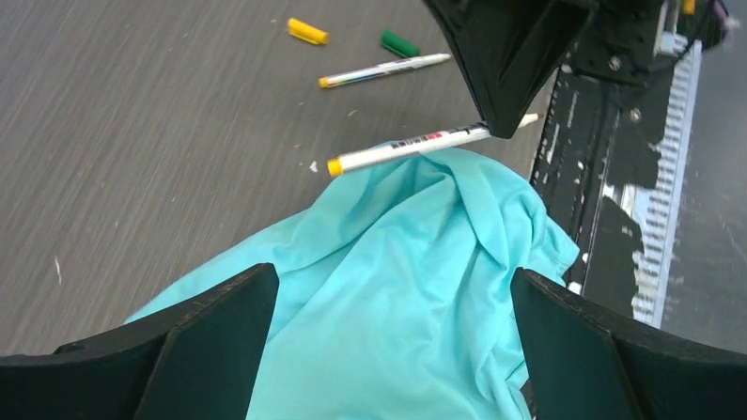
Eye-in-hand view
What's the forward offset of the white pen seen at column 446, row 138 from the fingertips along the tool axis?
Answer: 106 mm
What's the forward offset of the yellow cap seen at column 305, row 32 from the fingertips along the tool axis?
Answer: 324 mm
Test item: indicate whether the white pen seen at column 446, row 138 is located left or right of the gripper.
Answer: right
Which way should I jog the tool to line it up with the yellow cap seen at column 305, row 32, left or right?
Answer: left
